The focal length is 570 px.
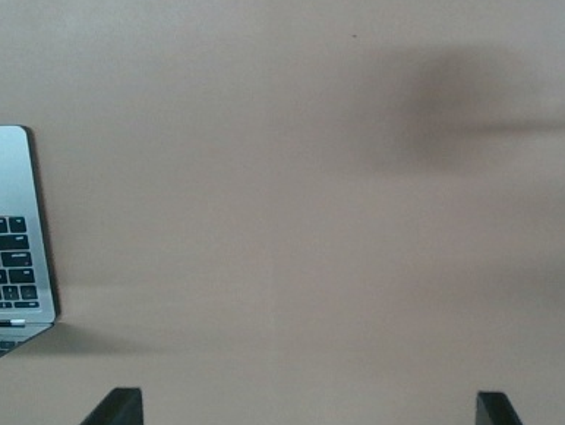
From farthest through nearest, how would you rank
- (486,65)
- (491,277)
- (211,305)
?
(211,305) > (491,277) > (486,65)

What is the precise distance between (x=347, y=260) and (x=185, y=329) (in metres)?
0.19

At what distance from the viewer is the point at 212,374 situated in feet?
2.10

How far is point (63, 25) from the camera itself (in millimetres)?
564

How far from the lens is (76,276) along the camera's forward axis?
628 millimetres

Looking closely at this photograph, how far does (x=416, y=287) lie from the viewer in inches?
23.18

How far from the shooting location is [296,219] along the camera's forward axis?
0.58 m

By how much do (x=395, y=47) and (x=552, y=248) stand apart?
262mm

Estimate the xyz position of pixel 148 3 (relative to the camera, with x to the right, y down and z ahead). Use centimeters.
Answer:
(-12.6, -19.8, 54.9)

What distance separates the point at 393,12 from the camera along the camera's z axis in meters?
0.52

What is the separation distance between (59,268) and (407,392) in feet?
1.30

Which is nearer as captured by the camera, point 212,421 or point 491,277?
point 491,277

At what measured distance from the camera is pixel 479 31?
1.700 ft

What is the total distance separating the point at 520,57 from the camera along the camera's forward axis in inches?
20.44

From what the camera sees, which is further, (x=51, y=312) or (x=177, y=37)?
(x=51, y=312)

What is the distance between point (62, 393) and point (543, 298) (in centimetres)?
53.9

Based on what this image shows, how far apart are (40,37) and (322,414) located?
0.49 meters

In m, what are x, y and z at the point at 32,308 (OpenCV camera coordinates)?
(-0.262, 0.101, 0.636)

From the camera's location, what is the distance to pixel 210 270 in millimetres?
610

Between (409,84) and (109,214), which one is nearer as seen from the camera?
(409,84)

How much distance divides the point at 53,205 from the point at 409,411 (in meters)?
0.44

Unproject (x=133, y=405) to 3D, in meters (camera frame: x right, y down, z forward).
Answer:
(-0.037, 0.049, 0.150)

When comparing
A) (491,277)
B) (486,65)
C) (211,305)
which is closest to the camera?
(486,65)
